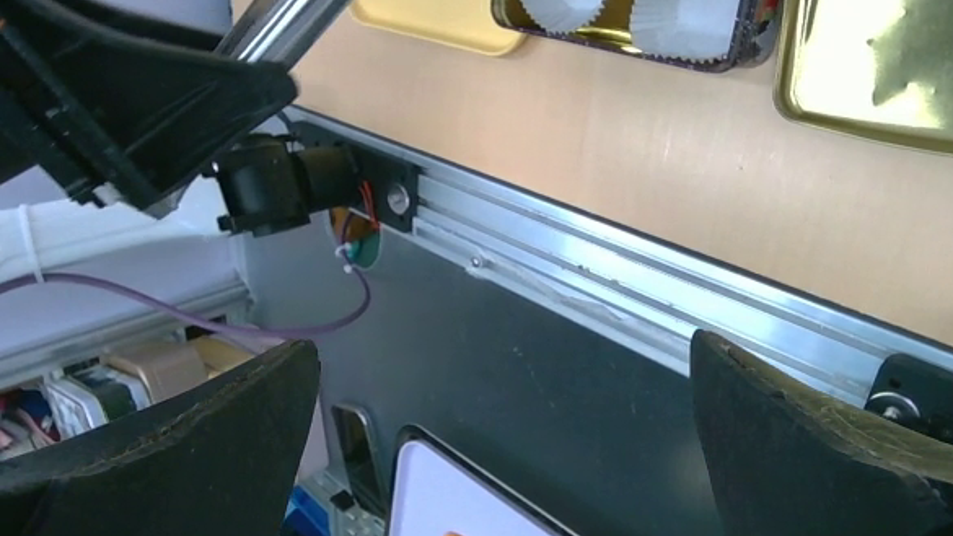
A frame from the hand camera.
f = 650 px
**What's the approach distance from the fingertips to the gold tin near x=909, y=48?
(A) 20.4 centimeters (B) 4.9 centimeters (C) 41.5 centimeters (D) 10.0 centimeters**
(A) 20.4 centimeters

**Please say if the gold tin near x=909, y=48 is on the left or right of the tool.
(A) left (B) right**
(B) right

